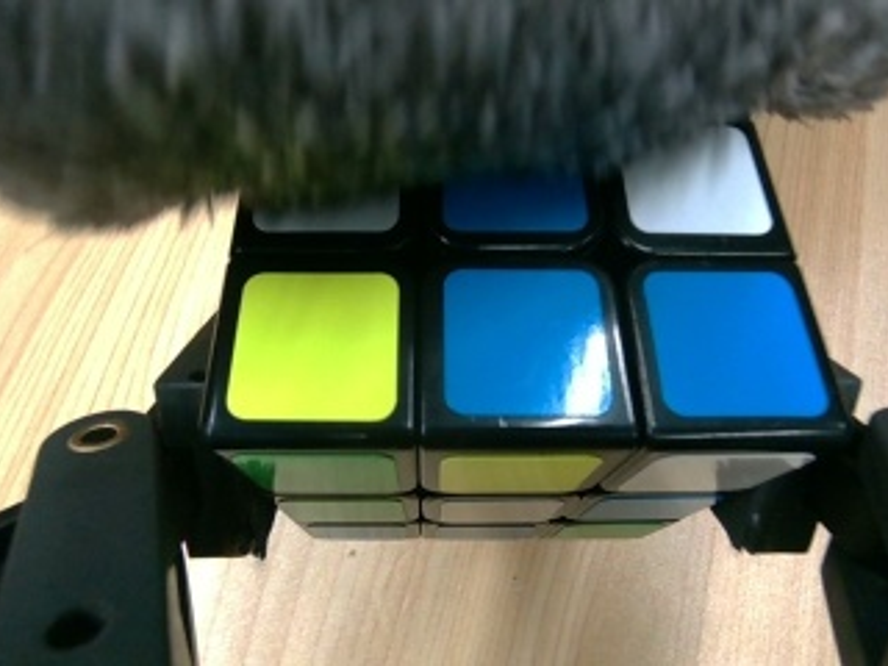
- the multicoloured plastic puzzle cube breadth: 6.9 centimeters
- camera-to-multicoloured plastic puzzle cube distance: 6.6 centimeters
